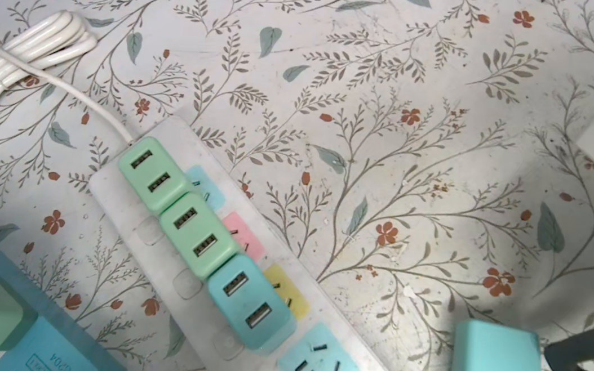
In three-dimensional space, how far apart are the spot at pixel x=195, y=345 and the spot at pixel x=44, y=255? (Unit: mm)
144
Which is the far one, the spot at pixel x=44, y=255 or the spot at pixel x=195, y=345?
spot at pixel x=44, y=255
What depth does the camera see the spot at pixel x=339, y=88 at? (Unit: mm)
309
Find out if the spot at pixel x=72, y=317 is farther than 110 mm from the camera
Yes
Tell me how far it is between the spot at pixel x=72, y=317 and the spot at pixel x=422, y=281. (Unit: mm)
238
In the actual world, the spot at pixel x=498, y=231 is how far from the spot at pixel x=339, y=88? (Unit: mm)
152
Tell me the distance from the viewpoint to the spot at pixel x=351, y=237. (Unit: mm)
262
